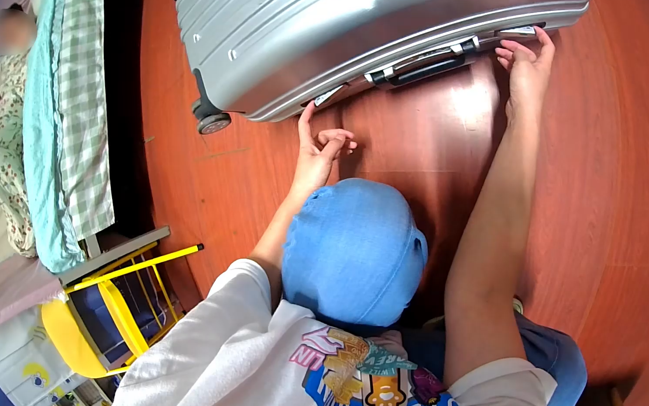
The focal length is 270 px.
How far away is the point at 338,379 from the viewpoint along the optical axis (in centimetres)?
19.4

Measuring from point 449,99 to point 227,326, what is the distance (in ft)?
1.675

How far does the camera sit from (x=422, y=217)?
0.525m

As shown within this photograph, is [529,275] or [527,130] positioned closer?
[527,130]

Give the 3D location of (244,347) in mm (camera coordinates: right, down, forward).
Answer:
(-58, 102, 165)

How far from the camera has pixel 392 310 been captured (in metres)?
0.279

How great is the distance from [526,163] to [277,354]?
0.325m

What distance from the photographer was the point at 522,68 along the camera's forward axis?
8.97 inches

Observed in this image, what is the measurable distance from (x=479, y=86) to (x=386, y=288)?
423mm

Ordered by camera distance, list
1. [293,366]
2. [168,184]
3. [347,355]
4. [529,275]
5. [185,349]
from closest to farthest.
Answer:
[185,349] → [293,366] → [347,355] → [529,275] → [168,184]

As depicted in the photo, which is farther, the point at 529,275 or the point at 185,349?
the point at 529,275

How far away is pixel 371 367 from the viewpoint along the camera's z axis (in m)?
0.242

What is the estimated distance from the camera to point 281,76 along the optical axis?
0.391 m

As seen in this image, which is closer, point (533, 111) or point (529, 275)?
point (533, 111)

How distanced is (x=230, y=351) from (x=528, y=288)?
23.20 inches

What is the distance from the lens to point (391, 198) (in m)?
0.241

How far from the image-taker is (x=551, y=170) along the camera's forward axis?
37.4 centimetres

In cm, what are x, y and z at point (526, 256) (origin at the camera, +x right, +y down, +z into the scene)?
(42.1, 10.2, 43.6)

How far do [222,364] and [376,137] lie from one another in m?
0.493

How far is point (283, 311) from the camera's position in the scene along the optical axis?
0.225 meters

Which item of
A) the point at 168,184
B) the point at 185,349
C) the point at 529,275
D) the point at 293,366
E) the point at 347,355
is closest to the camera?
the point at 185,349

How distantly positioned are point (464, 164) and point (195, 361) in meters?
0.520

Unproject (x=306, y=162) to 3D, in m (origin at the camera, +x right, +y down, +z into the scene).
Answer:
(-0.025, -0.057, 0.374)
